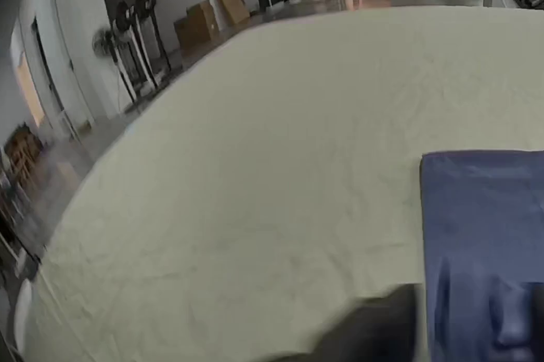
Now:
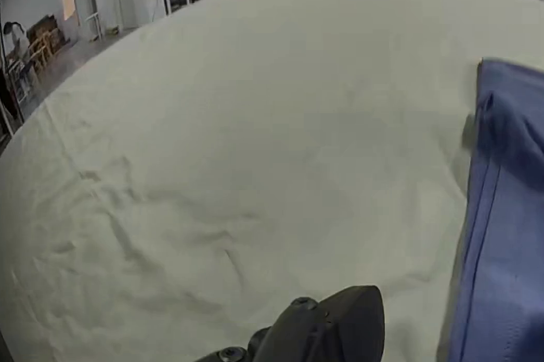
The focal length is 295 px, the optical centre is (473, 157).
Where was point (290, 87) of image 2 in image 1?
[238, 251]
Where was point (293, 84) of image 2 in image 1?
[239, 246]
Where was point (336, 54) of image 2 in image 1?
[272, 186]
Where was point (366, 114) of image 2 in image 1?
[313, 280]
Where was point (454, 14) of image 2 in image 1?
[392, 71]
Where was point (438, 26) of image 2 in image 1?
[374, 100]
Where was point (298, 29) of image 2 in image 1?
[233, 148]
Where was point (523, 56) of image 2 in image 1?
[472, 119]
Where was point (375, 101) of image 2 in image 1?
[318, 257]
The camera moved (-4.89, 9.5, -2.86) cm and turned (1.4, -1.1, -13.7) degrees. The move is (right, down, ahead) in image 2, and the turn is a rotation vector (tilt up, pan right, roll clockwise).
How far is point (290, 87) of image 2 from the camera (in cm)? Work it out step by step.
In image 1: (238, 251)
Lens distortion: too large to triangulate
Depth ≈ 21.8 cm
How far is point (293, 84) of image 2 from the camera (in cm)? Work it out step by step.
In image 1: (239, 246)
Lens distortion: too large to triangulate
Depth ≈ 22.2 cm
